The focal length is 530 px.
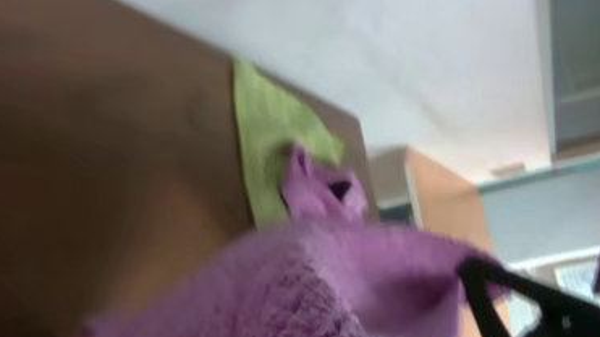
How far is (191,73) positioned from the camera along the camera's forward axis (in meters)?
0.568

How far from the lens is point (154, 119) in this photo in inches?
19.48

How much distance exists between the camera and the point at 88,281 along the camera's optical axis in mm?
384

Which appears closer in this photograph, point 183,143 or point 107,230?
point 107,230

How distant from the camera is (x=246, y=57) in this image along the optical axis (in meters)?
0.669

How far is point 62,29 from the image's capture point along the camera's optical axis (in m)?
0.424

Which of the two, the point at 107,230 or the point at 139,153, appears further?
the point at 139,153

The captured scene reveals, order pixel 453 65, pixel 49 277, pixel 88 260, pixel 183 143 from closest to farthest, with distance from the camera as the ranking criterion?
pixel 49 277 < pixel 88 260 < pixel 183 143 < pixel 453 65

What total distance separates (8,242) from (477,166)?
1.703 m

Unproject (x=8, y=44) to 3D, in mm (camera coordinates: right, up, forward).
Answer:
(-194, 83, 378)

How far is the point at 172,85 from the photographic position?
53.1 centimetres

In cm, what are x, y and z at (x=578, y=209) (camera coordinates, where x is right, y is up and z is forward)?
(167.9, -24.8, 299.3)

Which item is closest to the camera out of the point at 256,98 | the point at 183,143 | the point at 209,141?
the point at 183,143

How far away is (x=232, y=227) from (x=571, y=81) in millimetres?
1016

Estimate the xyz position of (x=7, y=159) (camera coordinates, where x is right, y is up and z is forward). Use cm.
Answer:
(-18.4, 0.5, 35.5)

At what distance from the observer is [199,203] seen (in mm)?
520

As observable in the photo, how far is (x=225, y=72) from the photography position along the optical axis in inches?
24.82

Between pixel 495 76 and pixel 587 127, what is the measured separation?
1.066 m

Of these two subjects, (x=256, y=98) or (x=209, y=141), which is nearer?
(x=209, y=141)

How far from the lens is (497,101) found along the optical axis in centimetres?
109.6

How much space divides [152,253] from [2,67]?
0.570 ft

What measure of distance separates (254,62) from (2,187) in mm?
393

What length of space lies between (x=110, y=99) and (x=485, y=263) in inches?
12.75
